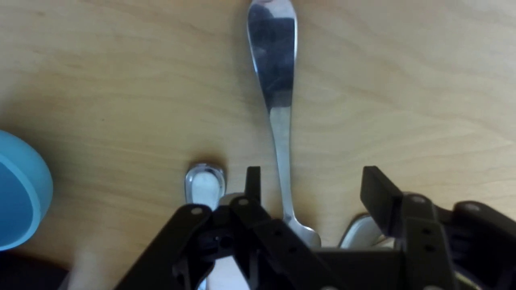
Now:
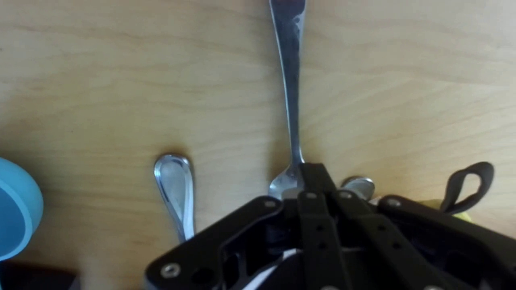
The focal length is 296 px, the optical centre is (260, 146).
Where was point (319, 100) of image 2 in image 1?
[378, 135]
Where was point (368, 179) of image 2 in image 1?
hidden
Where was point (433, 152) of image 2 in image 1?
hidden
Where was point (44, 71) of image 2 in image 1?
[87, 49]
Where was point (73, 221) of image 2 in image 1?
[78, 213]
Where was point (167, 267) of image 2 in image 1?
on the gripper
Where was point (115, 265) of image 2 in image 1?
[113, 265]
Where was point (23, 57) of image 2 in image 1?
[67, 29]
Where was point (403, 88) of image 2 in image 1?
[464, 138]
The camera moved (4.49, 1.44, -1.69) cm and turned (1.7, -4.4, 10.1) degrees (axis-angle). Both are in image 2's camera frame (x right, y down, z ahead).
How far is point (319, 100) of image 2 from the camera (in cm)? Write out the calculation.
In image 1: (378, 135)
Lens distortion: small
With the camera's turn undone = (378, 135) rotated by (-1.7, 4.4, -10.1) degrees = (402, 120)
Shift in x = 402 - 319 = 83 px
Pixels from centre = 402 - 260 = 142 px
Depth = (focal length · move right - pixels from centre · move ahead) / shift = (296 · 4.49 - 142 · (-1.69)) / 83 = (1329.04 - (-239.98)) / 83 = 1569.02 / 83 = 18.9 cm
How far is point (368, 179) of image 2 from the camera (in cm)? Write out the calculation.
In image 1: hidden, so can't triangulate
Estimated depth ≈ 21.8 cm
